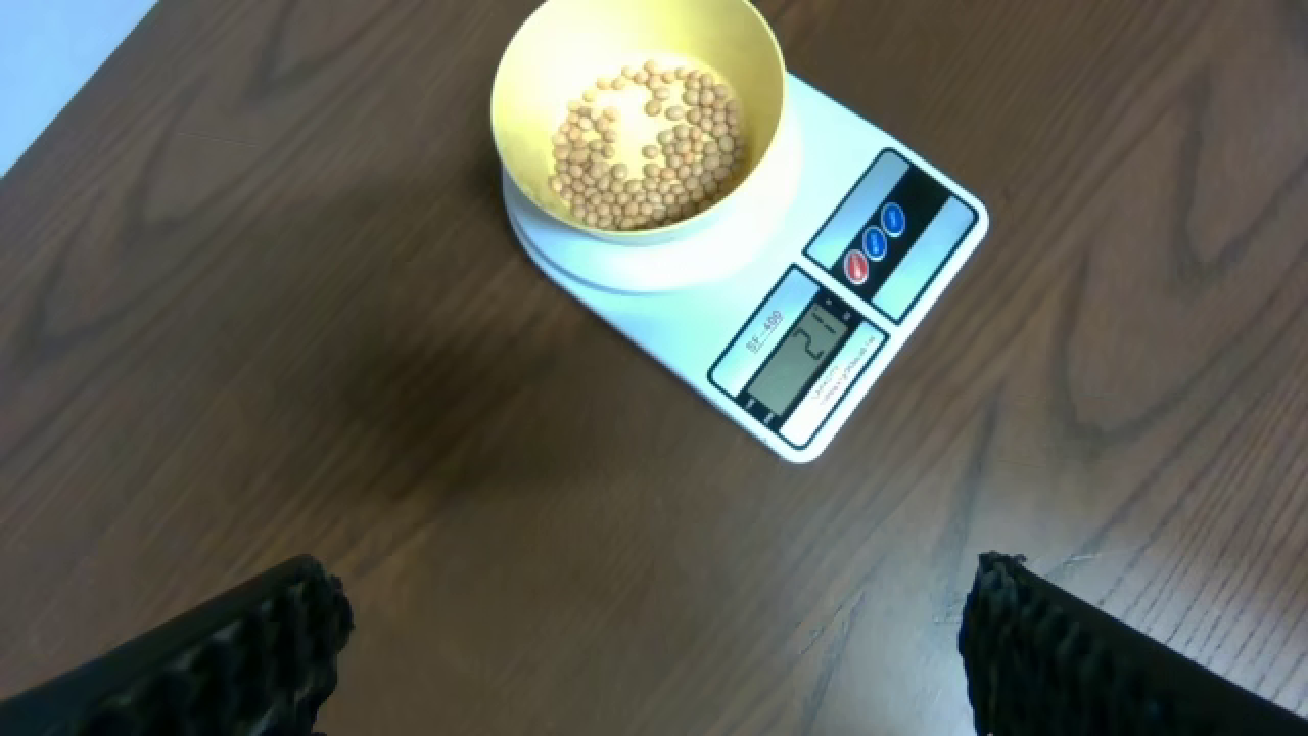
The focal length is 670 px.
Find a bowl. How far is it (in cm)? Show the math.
Position in the image: (583, 37)
Edges: (493, 122), (779, 122)
Size in pixels = 779 - 493 = 286 px
Real size: about 11.7 cm
Depth = focal length * real size / size in pixels = 670 * 11.7 / 286 = 27.4 cm
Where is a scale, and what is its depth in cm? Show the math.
Position in the image: (779, 303)
Edges: (640, 345), (826, 97)
Size in pixels = sqrt((826 - 640)^2 + (345 - 97)^2) = 310 px
Real size: about 15.0 cm
Depth = focal length * real size / size in pixels = 670 * 15.0 / 310 = 32.4 cm
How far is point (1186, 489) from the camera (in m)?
0.286
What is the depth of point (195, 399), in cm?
34.9
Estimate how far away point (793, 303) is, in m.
0.303
